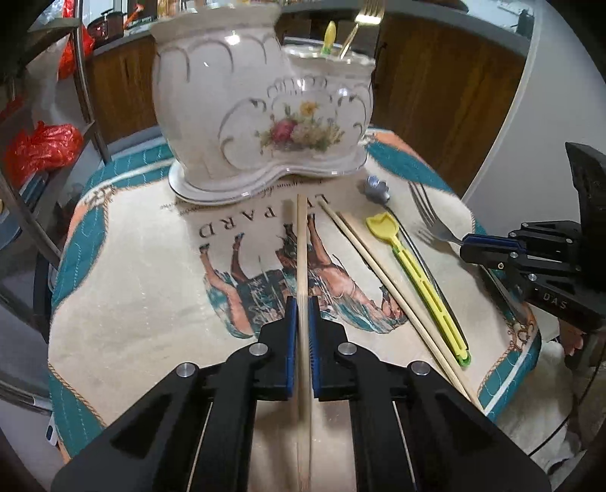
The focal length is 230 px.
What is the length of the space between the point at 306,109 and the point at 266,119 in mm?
31

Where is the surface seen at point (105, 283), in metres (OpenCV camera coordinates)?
(-0.145, 0.026, 0.127)

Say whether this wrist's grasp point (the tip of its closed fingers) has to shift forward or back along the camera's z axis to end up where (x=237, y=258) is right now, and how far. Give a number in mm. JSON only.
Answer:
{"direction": "forward", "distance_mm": 24}

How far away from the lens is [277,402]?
0.102 meters

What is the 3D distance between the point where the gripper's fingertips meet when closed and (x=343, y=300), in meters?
0.030

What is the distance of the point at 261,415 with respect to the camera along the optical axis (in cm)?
9.6

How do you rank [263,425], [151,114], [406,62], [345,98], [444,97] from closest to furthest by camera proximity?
[263,425]
[345,98]
[444,97]
[406,62]
[151,114]

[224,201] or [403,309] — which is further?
[224,201]

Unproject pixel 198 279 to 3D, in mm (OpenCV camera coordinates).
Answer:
(-66, 20, 141)

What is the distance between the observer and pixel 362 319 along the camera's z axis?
0.442ft

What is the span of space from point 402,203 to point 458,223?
0.220ft

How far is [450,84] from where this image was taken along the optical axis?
319 mm

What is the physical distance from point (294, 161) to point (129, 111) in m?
1.547

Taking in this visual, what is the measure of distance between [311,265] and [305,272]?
0.65 inches

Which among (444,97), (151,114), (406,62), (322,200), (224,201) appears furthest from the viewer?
(151,114)

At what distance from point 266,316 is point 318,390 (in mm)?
72

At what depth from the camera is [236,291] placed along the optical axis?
14.0cm

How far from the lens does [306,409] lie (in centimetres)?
9.8

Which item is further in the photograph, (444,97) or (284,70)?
(444,97)

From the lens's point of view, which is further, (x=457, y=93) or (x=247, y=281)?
(x=457, y=93)

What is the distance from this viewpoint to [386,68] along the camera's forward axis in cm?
44.7

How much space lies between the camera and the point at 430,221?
19.5 cm

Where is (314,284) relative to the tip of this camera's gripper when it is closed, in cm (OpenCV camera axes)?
(1.0, -1.2, 1.7)

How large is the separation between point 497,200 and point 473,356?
27.8 cm

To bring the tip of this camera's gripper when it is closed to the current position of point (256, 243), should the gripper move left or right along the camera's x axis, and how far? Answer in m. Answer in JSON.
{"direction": "left", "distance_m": 0.030}

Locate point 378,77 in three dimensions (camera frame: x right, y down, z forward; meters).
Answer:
(0.214, -0.467, 0.483)

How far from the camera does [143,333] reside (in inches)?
4.43
